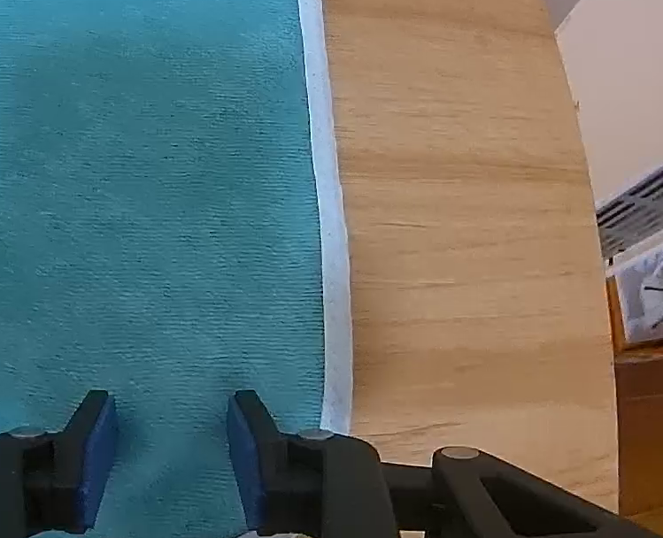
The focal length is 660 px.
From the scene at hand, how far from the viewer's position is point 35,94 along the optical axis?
6.68 inches

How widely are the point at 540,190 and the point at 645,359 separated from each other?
811mm

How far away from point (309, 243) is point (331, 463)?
0.091 m

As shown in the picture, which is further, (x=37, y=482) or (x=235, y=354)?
(x=235, y=354)

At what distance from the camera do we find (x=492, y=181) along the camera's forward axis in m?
0.212

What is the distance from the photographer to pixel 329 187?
0.184 metres

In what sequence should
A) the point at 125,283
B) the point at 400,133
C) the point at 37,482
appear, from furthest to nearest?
the point at 400,133, the point at 125,283, the point at 37,482

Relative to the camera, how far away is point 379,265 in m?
0.195

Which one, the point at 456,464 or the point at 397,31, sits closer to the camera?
the point at 456,464

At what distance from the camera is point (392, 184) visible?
0.203m

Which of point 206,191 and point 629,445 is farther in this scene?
point 629,445

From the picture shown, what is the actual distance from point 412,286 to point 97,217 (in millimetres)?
93

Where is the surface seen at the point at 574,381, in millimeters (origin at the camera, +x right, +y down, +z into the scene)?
(79, 35, 200)

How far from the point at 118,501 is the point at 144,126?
0.101 meters

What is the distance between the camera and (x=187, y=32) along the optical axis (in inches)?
7.35

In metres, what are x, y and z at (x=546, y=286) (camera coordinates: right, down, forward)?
(0.070, 0.006, 0.207)

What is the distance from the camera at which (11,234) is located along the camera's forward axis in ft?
0.517

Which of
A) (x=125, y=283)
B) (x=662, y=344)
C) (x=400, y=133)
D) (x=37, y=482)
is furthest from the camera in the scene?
(x=662, y=344)

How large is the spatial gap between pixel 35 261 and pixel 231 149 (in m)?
0.062

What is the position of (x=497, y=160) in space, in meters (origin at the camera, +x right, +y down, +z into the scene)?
(0.056, -0.035, 0.215)

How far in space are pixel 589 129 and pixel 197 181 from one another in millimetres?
373

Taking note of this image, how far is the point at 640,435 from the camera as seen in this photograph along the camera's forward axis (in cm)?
98.4

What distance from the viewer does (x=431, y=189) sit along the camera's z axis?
8.09 inches
